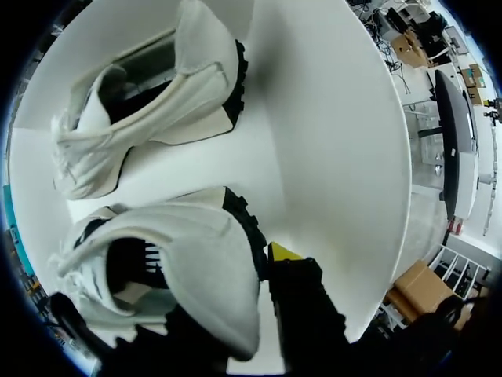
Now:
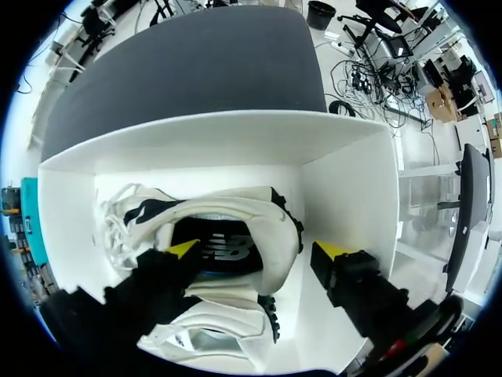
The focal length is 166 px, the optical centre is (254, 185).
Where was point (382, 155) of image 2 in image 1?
moved
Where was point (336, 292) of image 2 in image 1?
on the gripper
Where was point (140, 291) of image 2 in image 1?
on the gripper
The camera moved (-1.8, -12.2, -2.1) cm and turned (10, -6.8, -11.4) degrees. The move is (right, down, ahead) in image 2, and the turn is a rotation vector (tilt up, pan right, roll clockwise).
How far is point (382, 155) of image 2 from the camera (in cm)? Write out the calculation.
Same point in image 1: it moved, so can't triangulate
Depth: about 6.2 cm
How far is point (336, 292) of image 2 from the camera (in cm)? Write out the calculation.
Same point in image 1: it moves with the camera, so can't triangulate
Depth: about 6.5 cm
